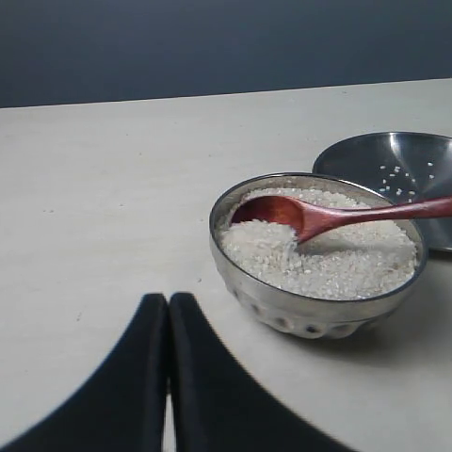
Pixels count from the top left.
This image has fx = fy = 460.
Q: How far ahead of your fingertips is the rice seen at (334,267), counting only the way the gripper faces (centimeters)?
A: Around 20.4cm
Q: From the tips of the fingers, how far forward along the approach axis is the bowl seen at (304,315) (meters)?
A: Around 0.145m
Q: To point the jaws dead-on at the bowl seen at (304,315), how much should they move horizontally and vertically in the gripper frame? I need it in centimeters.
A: Right by 8.6cm / down by 9.3cm
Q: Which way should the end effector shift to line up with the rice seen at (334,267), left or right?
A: Right
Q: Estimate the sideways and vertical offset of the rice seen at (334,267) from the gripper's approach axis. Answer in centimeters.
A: Right by 12.5cm / down by 9.1cm
